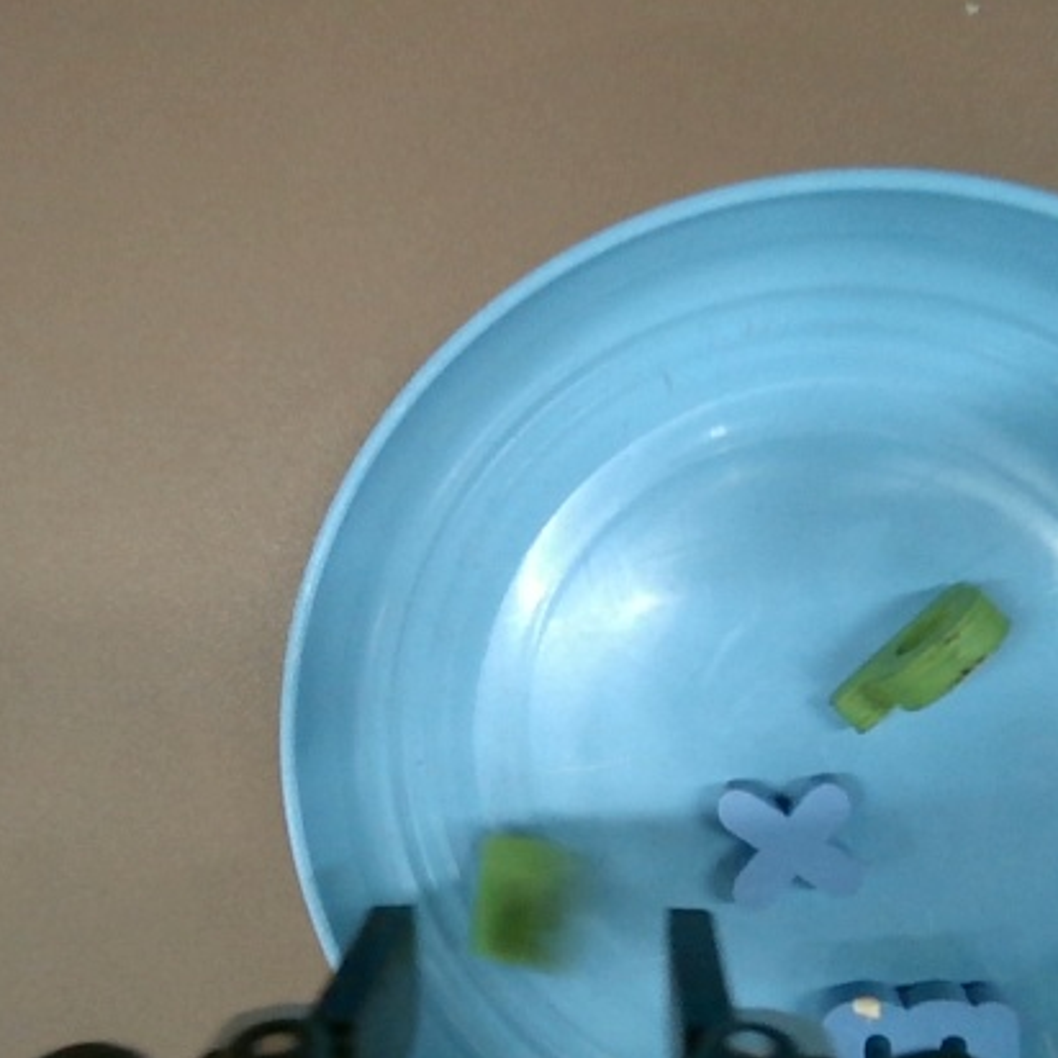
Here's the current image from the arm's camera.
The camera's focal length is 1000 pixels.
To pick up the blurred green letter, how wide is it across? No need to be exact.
2cm
